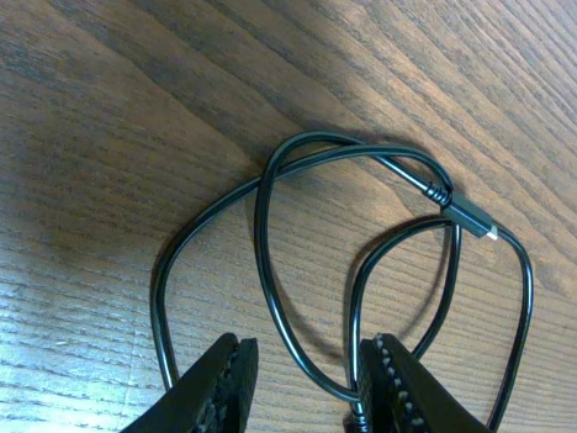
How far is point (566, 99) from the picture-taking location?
8.00 inches

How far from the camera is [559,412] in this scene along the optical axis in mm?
241

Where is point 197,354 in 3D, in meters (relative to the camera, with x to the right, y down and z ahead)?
(-0.030, 0.046, 0.134)

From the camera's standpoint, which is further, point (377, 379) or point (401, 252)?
point (401, 252)

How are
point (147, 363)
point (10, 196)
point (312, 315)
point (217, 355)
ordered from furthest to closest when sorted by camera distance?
1. point (312, 315)
2. point (147, 363)
3. point (10, 196)
4. point (217, 355)

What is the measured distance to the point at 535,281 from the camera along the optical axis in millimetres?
211

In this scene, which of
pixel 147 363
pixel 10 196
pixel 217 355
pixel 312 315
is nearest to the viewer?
pixel 217 355

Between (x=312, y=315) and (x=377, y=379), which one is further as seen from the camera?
(x=312, y=315)

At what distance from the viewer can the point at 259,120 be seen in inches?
5.21

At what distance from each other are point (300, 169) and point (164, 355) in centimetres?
7.4

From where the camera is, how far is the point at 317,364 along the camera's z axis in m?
0.156

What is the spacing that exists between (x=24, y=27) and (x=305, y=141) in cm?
8.3

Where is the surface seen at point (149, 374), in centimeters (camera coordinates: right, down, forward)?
(-4.4, 5.0, 12.8)

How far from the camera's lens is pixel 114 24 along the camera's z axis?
11.1 cm

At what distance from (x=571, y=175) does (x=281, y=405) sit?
7.74 inches

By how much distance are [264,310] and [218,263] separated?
2.5 centimetres

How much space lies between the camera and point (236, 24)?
0.410 feet

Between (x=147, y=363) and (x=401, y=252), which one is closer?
(x=147, y=363)

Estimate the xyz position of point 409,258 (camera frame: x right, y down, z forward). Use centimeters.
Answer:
(5.2, 1.8, 16.9)

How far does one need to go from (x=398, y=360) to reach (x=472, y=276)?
13.2cm

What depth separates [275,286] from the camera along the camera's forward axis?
0.460 ft

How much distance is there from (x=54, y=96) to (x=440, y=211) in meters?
0.145

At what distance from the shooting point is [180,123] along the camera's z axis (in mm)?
122
